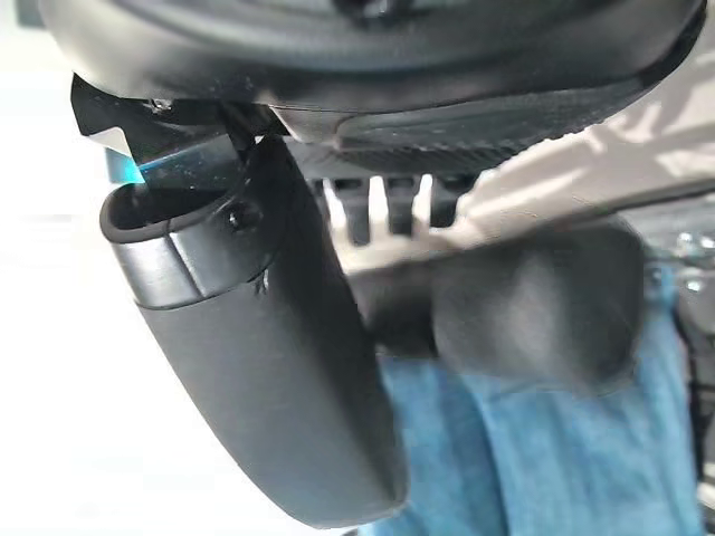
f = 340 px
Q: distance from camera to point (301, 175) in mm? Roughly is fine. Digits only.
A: 71
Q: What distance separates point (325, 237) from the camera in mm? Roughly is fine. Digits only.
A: 75
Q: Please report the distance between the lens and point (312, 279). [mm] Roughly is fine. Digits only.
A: 67
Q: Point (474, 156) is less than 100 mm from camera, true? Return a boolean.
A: true
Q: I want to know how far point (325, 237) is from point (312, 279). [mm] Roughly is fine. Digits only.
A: 13
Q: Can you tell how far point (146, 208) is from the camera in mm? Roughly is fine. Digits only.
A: 60
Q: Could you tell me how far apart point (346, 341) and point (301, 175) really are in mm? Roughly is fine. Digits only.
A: 37
